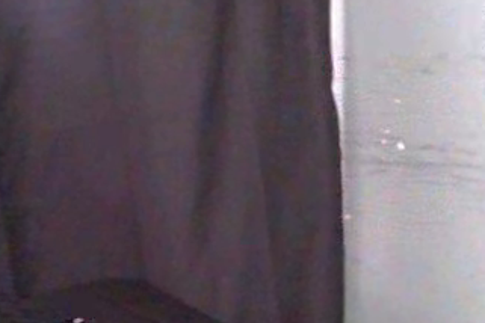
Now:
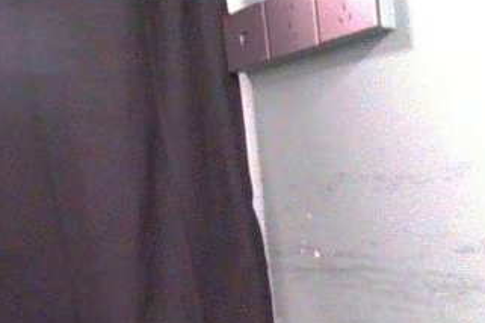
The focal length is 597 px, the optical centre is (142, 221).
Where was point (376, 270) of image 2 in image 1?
[470, 167]
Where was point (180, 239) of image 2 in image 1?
[247, 122]
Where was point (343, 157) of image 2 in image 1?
[448, 33]
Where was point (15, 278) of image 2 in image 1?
[68, 156]
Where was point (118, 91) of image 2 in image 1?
out of view
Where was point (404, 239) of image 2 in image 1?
out of view
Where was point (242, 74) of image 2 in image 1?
out of view
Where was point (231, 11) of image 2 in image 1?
out of view
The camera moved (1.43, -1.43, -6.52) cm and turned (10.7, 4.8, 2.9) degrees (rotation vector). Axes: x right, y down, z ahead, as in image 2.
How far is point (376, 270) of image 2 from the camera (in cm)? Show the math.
Same point in image 1: (470, 167)
Lens distortion: small
Corrected for the turn = (470, 167) rotated by (-10.7, -4.8, -2.9) degrees = (407, 264)
Parallax in x = 407 - 376 = 31 px
Pixels from centre = 407 - 142 = 265 px
Depth = (focal length * move right - pixels from centre * move ahead) / parallax = (597 * 1.43 - 265 * (-6.52)) / 31 = (853.71 - (-1727.8)) / 31 = 2581.51 / 31 = 83.3 cm
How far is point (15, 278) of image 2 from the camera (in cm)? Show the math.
Same point in image 1: (68, 156)
Lens distortion: small
Corrected for the turn = (68, 156) rotated by (-10.7, -4.8, -2.9) degrees = (16, 273)
Parallax in y = 273 - 278 = -5 px, too small to triangulate
Depth ~ 88.9 cm
